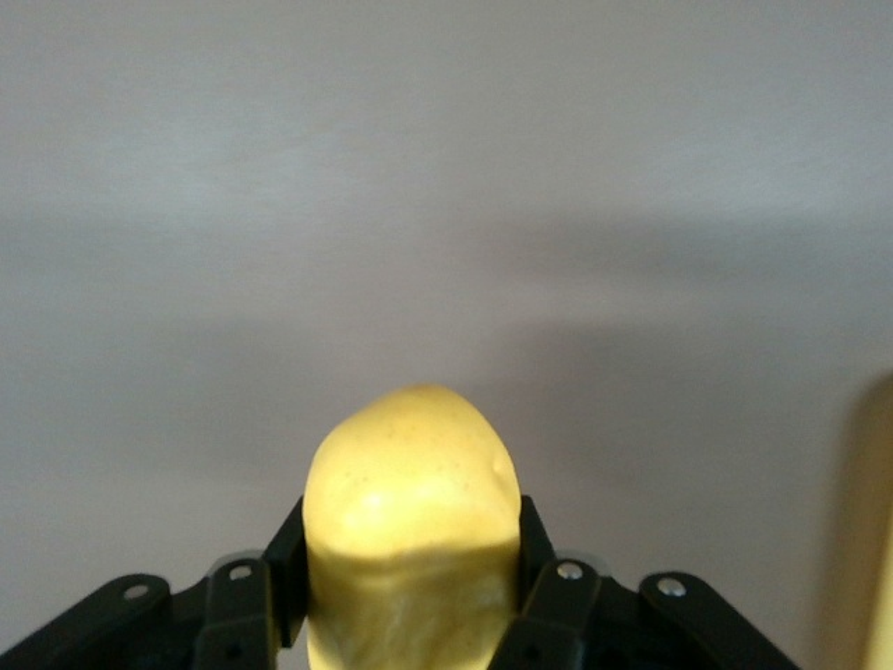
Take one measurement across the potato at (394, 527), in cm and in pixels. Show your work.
True size: about 5.0 cm
Opposite edges: (306, 527), (518, 527)
Apparent size = 518 - 306 = 212 px
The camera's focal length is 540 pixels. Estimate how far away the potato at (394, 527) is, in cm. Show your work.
Distance = focal length * true size / apparent size = 540 * 5.0 / 212 = 12.7 cm
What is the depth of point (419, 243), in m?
0.280
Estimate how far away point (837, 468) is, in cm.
29.7
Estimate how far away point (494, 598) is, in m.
0.126
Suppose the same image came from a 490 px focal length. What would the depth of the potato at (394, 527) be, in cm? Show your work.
Distance = focal length * true size / apparent size = 490 * 5.0 / 212 = 11.6 cm
